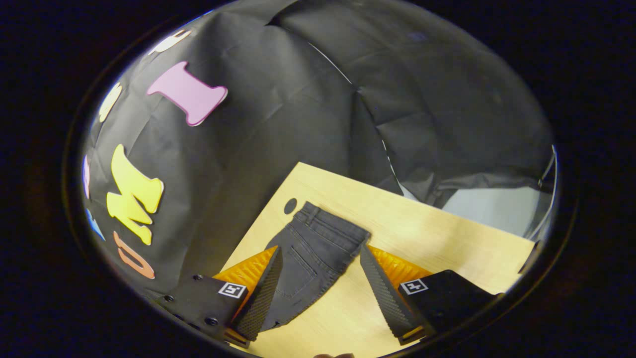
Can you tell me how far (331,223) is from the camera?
0.942 feet

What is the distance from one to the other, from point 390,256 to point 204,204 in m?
0.538

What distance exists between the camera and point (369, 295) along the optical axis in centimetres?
16.5

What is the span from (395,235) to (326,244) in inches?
4.95

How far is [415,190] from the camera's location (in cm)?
81.3

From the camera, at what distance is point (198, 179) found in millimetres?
388

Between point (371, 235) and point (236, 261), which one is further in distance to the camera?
point (236, 261)

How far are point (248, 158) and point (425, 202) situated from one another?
3.072 feet

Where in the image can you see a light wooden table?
[437, 223]

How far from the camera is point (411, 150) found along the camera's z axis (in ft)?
2.247

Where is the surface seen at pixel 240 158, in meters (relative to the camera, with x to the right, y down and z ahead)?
(-0.255, -0.090, 0.465)

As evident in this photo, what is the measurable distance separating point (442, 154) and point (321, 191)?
0.675m

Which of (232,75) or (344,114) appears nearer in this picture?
(232,75)

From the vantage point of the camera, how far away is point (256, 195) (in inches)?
21.34

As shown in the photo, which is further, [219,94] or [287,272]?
[219,94]

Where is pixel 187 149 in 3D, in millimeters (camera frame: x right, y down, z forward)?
(-390, -114, 340)

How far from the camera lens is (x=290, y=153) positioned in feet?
1.859

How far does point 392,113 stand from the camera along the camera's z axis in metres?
0.580
